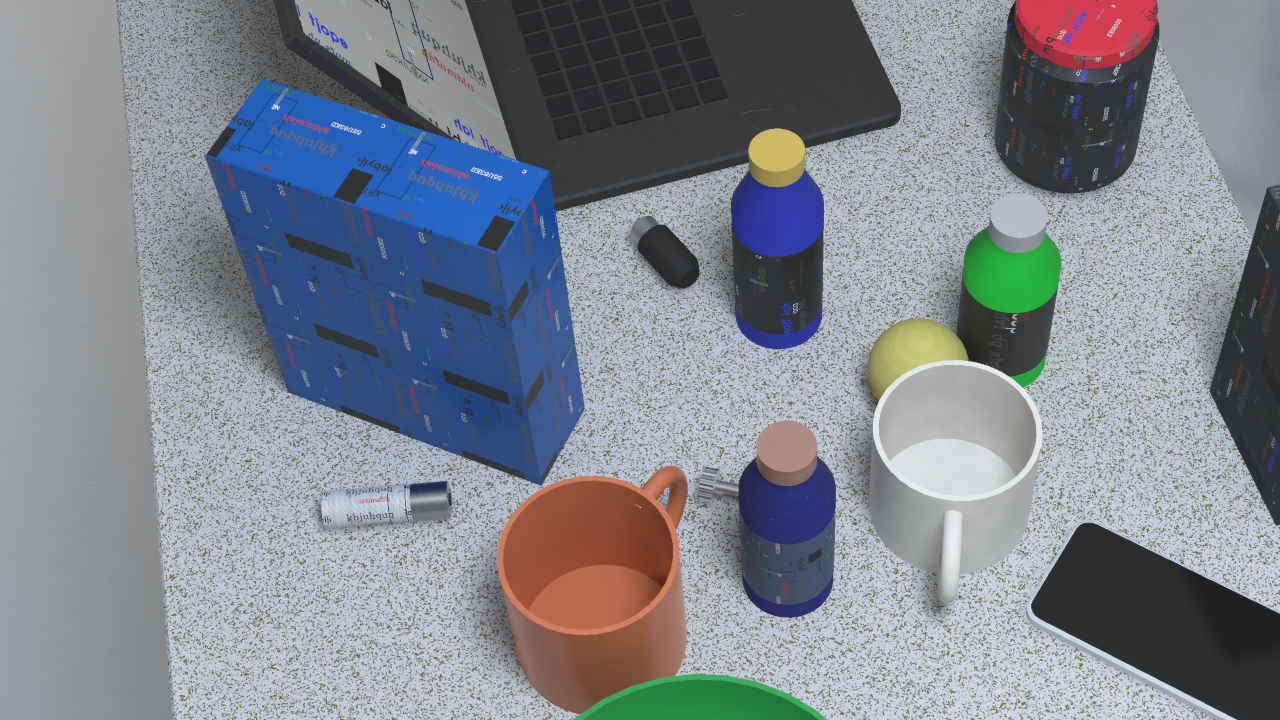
- Check: the spot at pixel (729, 462) nearer than 3 m to camera?
- Yes.
- Range to the mug near (954, 454) in metres?
- About 1.181 m.
- If you stretched a string from the spot at pixel (283, 111) straight to the mug near (954, 454), how long would it be in metres?
- About 0.413 m.
